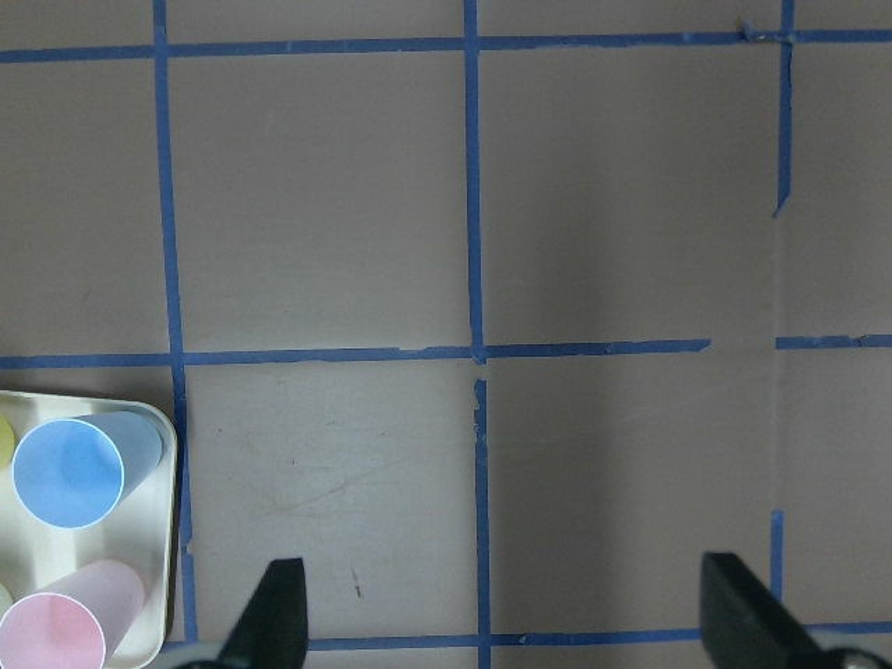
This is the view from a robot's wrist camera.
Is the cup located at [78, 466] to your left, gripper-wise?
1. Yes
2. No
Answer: 1
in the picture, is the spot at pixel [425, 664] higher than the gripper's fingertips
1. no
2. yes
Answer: 1
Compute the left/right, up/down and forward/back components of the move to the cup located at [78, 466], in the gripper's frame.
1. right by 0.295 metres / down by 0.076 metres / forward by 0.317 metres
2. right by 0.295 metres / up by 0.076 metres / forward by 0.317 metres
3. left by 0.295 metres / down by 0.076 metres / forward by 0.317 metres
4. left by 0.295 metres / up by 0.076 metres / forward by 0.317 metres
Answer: 3
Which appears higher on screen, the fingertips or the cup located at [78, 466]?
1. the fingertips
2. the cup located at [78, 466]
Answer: 2
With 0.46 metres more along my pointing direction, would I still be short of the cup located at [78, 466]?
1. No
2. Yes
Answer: 1
